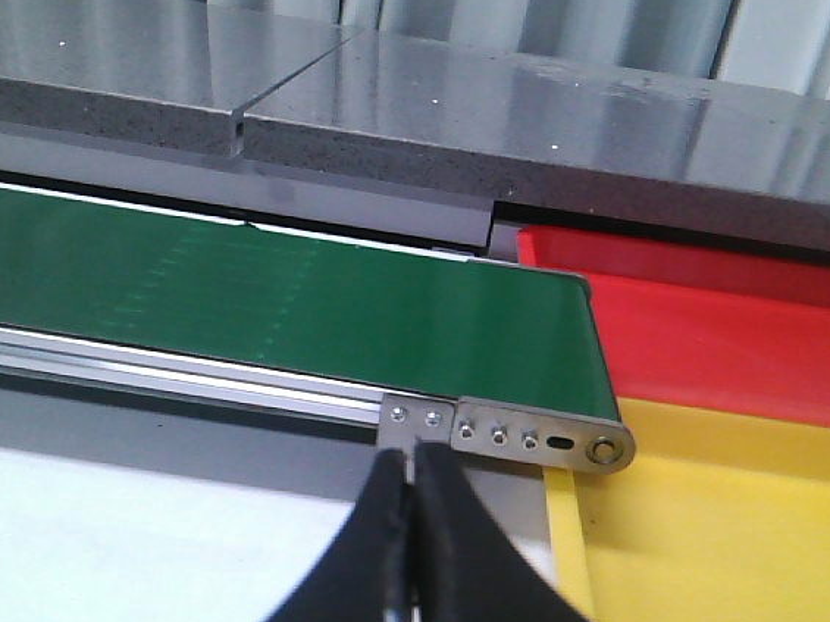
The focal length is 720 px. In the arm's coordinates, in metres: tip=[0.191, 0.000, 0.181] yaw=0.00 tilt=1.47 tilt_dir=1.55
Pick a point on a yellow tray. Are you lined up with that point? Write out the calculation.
Yellow tray: pixel (726, 556)
Spot straight below the gripper: below the image
Error right in the image ~ 0.168 m
Error up in the image ~ 0.170 m
Image right, in the arm's axes = (cos(yaw), sin(yaw)) = (cos(0.00), sin(0.00)) = (1.000, 0.000)
Image up, in the arm's axes = (-sin(yaw), cos(yaw)) = (0.000, 1.000)
Move = error right * image right + error up * image up = 0.168 * (1.000, 0.000) + 0.170 * (0.000, 1.000) = (0.168, 0.170) m
Target = tip + move = (0.191, 0.000) + (0.168, 0.170) = (0.359, 0.170) m
Distance to move = sqrt(0.168**2 + 0.170**2) = 0.239 m
Lined up (within 0.02 m)? 0.239 >= 0.02, so no
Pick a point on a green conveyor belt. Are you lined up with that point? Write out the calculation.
Green conveyor belt: pixel (34, 262)
Spot straight below the gripper: below the image
Error right in the image ~ -0.193 m
Error up in the image ~ 0.268 m
Image right, in the arm's axes = (cos(yaw), sin(yaw)) = (cos(0.00), sin(0.00)) = (1.000, 0.000)
Image up, in the arm's axes = (-sin(yaw), cos(yaw)) = (0.000, 1.000)
Move = error right * image right + error up * image up = -0.193 * (1.000, 0.000) + 0.268 * (0.000, 1.000) = (-0.193, 0.268) m
Target = tip + move = (0.191, 0.000) + (-0.193, 0.268) = (-0.002, 0.268) m
Distance to move = sqrt((-0.193)**2 + 0.268**2) = 0.330 m
Lined up (within 0.02 m)? 0.330 >= 0.02, so no
